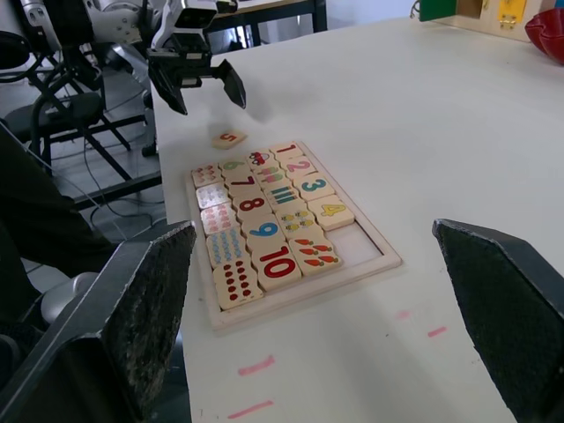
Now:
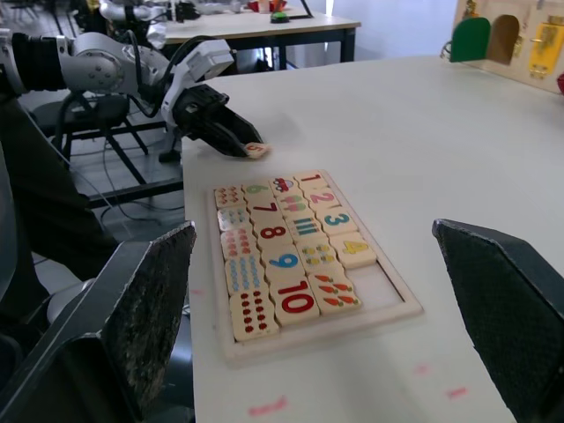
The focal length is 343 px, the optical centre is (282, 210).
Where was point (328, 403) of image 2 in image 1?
[314, 356]
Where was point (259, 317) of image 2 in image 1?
[243, 285]
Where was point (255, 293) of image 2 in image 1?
[237, 263]
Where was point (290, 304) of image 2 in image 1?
[272, 269]
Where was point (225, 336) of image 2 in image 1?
[210, 306]
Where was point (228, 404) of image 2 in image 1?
[218, 369]
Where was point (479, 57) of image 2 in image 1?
[449, 14]
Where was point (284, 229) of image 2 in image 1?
[262, 200]
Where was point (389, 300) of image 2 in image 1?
[368, 254]
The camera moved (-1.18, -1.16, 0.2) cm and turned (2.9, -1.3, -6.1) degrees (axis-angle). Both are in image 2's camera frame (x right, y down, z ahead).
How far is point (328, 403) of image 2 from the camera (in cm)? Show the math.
Same point in image 1: (314, 356)
Lens distortion: small
Without the rotation = (314, 356) rotated by (-2.9, 1.3, 6.1) degrees = (306, 380)
Disparity in y = 380 - 403 = -23 px
Pixels from centre = 380 - 210 = 170 px
Depth = (focal length * move down - pixels from centre * move ahead) / disparity = (343 * (-1.16) - 170 * 0.2) / (-23) = (-397.88 - 34) / (-23) = -431.88 / (-23) = 18.8 cm
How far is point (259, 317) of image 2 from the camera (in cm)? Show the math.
Same point in image 1: (243, 285)
Lens distortion: small
Without the rotation = (243, 285) rotated by (-2.9, 1.3, 6.1) degrees = (242, 299)
Disparity in y = 299 - 317 = -18 px
Pixels from centre = 299 - 210 = 89 px
Depth = (focal length * move down - pixels from centre * move ahead) / disparity = (343 * (-1.16) - 89 * 0.2) / (-18) = (-397.88 - 17.8) / (-18) = -415.68 / (-18) = 23.1 cm
